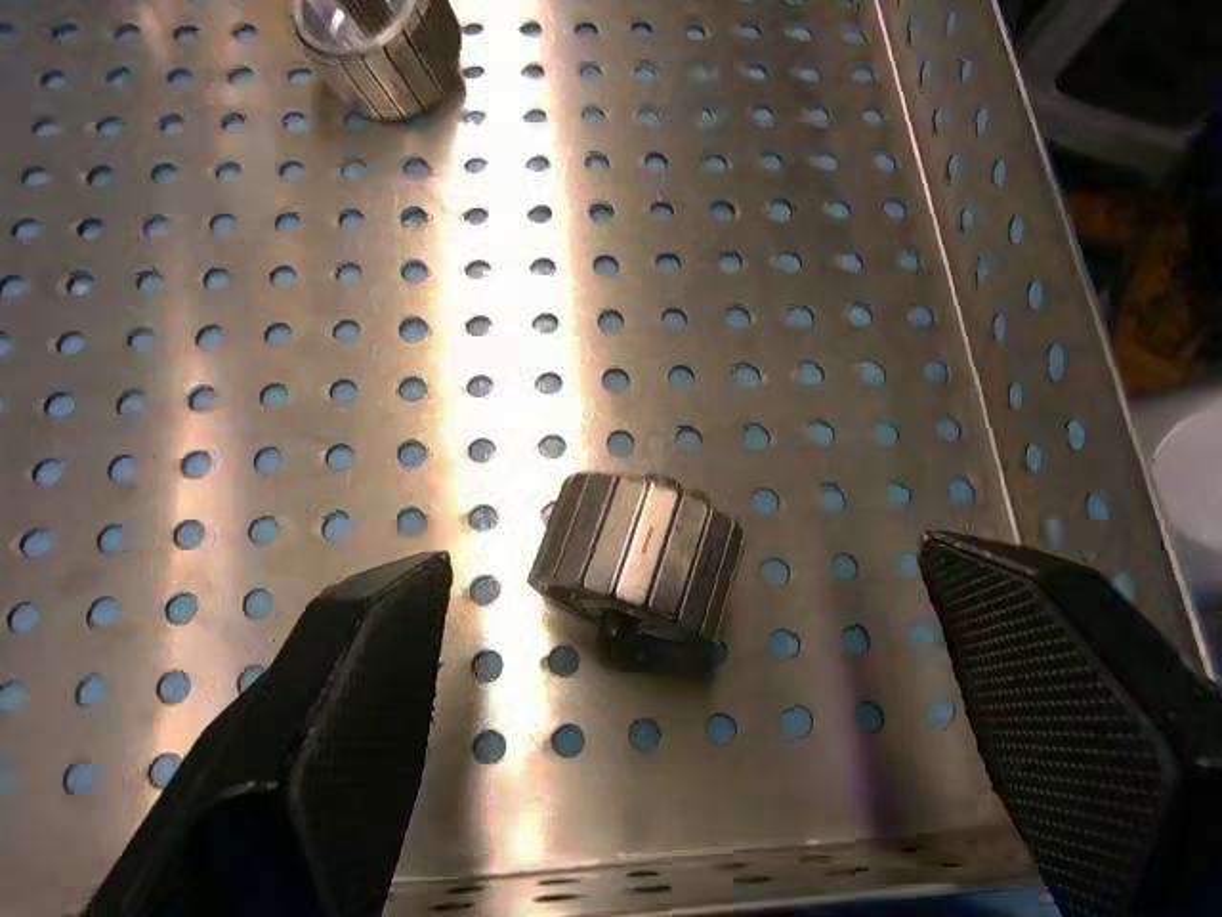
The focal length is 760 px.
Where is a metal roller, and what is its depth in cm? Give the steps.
Location: (638, 549)
Edges: (549, 524), (732, 579)
Apparent size = √((732 - 549)² + (579 - 524)²) = 191 px
Physical size ≈ 3.1 cm
Distance from the camera = focal length × physical size / apparent size = 760 × 3.1 / 191 = 12.3 cm
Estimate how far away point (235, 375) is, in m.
0.163
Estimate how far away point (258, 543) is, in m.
0.150
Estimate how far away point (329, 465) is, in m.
0.156
